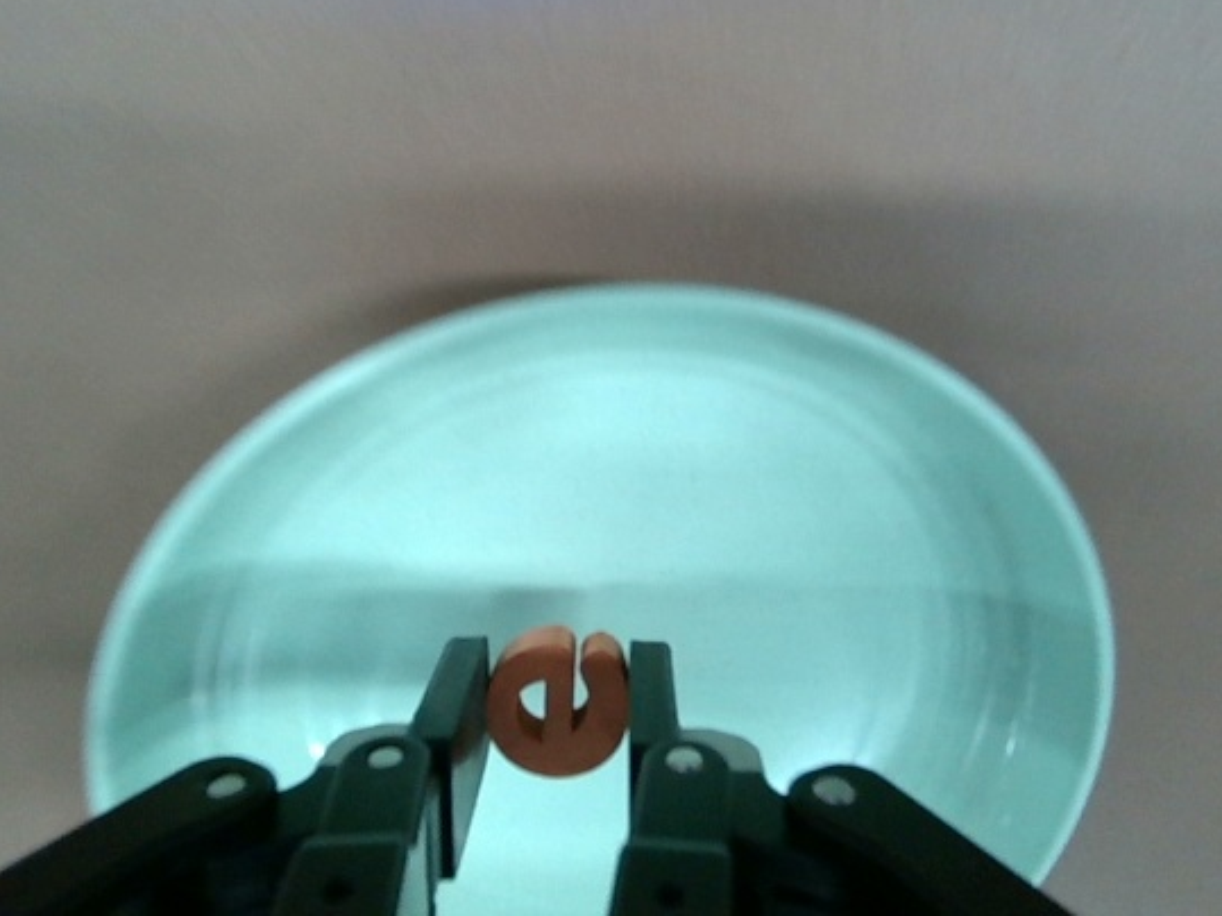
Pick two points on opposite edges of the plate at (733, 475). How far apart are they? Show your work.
Actual span ≈ 17.4 cm
Opposite edges: (156, 531), (1105, 600)
Span in the image = sqrt((1105 - 156)^2 + (600 - 531)^2) = 952 px
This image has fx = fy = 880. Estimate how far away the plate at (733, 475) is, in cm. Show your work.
Depth = focal length * actual span / span in the image = 880 * 17.4 / 952 = 16.1 cm
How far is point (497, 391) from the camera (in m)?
0.164
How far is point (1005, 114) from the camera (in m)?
0.167
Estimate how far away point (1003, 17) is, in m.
0.162
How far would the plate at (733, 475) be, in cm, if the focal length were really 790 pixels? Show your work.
Depth = focal length * actual span / span in the image = 790 * 17.4 / 952 = 14.4 cm
